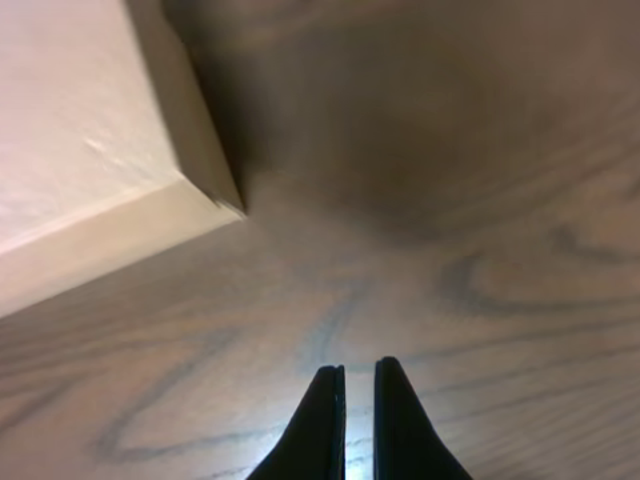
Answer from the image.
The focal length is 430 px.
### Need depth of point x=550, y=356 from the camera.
About 24.7 centimetres.

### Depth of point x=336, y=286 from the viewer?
About 26.9 centimetres.

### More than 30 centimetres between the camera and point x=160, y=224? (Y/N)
N.

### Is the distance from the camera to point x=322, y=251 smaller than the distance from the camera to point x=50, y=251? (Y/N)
N.

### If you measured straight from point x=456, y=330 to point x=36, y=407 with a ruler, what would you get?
About 26.6 centimetres.

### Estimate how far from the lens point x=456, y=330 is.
About 25.6 centimetres.

